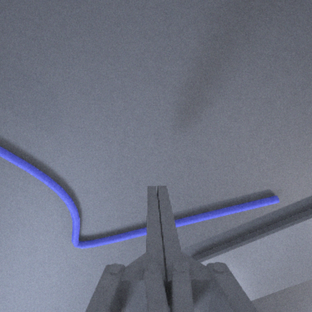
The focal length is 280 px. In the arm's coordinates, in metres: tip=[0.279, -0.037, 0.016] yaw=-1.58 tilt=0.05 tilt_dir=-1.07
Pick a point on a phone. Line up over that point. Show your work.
Phone: pixel (306, 243)
Where the gripper would land: (151, 171)
Offset right in the picture ≈ 0.125 m
Offset up in the picture ≈ -0.071 m
Picture right, in the arm's axes = (cos(yaw), sin(yaw)) = (cos(-1.58), sin(-1.58)) = (-0.009, -1.000)
Picture up, in the arm's axes = (-sin(yaw), cos(yaw)) = (1.000, -0.009)
Move = offset right · picture right + offset up · picture up = 0.125 · (-0.009, -1.000) + (-0.071) · (1.000, -0.009) = (-0.072, -0.124) m
New position = tip + move = (0.279, -0.037) + (-0.072, -0.124) = (0.207, -0.161) m
Distance to move = √((-0.072)² + (-0.124)²) = 0.143 m
Lined up already (within 0.02 m)? 0.143 ≥ 0.02, so no
